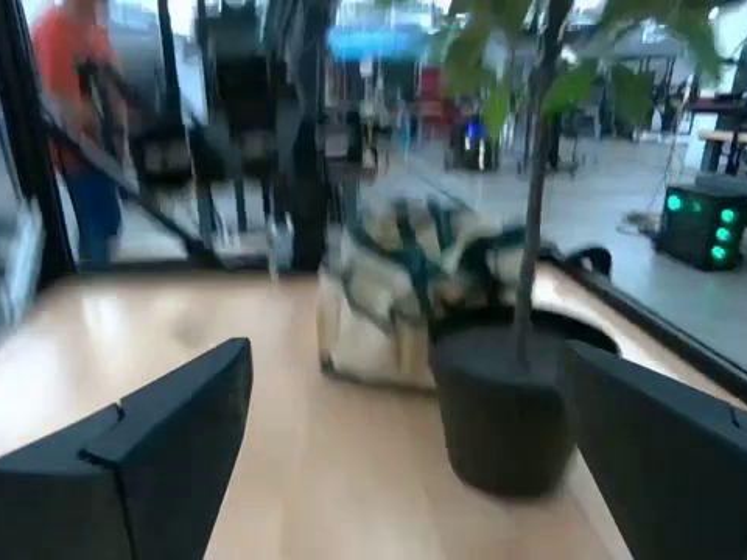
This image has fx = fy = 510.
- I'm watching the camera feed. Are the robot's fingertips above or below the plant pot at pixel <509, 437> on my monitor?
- Above
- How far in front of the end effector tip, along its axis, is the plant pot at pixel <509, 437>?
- 14.8 centimeters
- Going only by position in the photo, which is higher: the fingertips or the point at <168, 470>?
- The fingertips
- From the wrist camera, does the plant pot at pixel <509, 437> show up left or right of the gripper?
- Right
